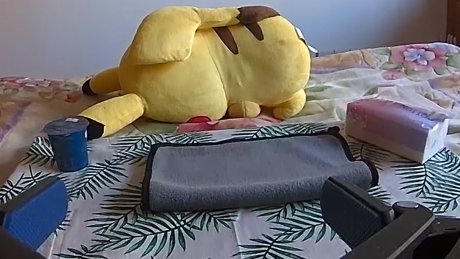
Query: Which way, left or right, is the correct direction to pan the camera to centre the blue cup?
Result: left
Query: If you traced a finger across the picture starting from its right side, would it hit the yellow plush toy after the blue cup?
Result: no
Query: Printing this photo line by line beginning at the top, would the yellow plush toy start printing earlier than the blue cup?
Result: yes
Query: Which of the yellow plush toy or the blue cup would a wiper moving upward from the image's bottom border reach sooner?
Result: the blue cup
